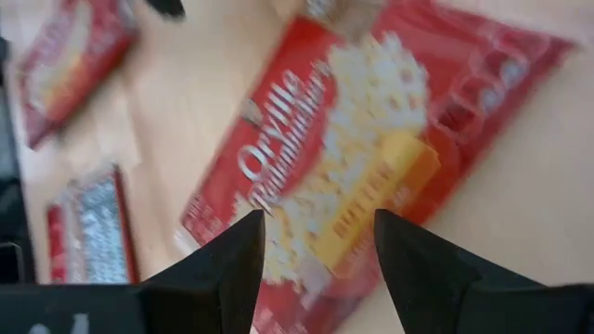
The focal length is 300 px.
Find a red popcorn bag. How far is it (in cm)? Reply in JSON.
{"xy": [399, 80], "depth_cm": 11.3}
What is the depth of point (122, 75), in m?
0.23
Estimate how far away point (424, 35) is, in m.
0.11
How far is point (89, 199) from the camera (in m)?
0.23
